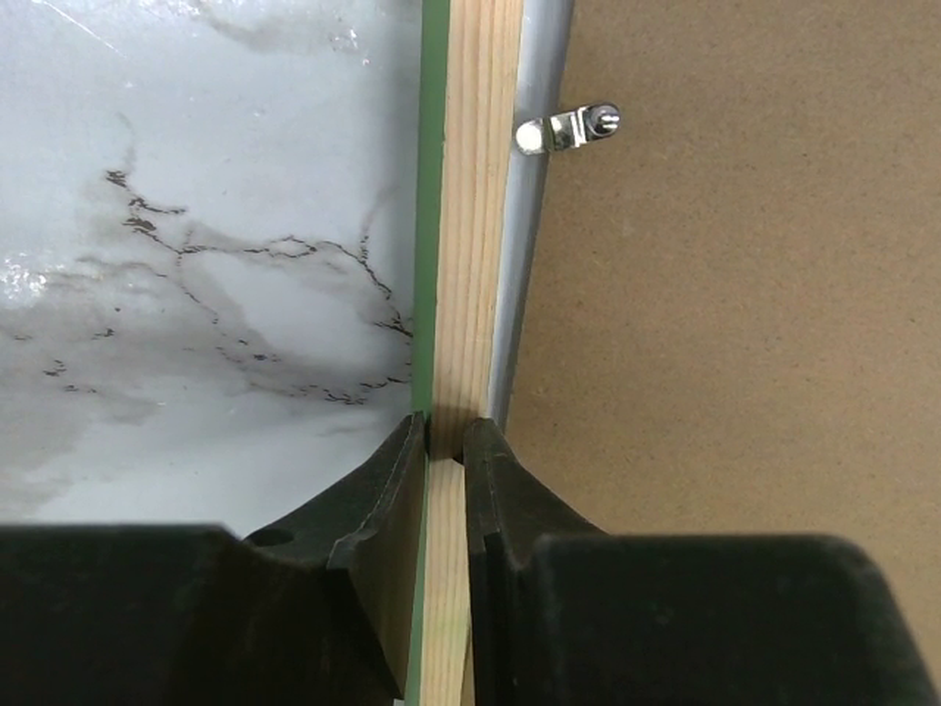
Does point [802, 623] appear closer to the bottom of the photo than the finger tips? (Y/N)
Y.
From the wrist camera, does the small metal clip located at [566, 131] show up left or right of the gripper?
Right, judging by the image.
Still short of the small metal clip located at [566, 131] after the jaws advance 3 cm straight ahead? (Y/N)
Y
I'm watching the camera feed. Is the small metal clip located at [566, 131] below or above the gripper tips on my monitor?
The small metal clip located at [566, 131] appears above the gripper tips in the camera image.
